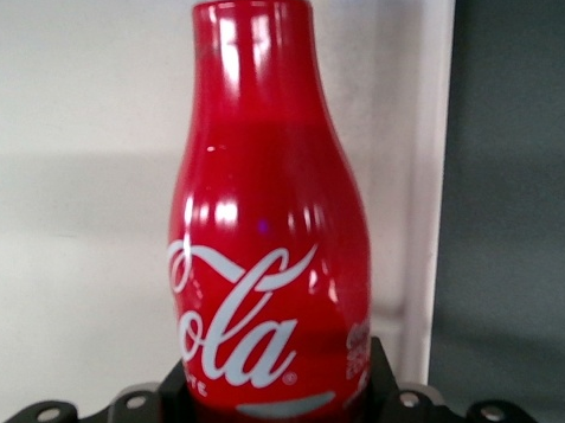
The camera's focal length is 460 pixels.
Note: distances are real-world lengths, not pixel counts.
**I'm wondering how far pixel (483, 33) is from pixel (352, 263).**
~100 mm.

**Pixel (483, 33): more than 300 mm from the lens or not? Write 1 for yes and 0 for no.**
0

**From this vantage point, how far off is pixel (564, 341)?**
~160 mm.

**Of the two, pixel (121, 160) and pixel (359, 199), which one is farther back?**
Pixel (121, 160).

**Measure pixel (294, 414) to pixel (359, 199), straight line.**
~52 mm.

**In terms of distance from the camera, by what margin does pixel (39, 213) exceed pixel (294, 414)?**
~89 mm.

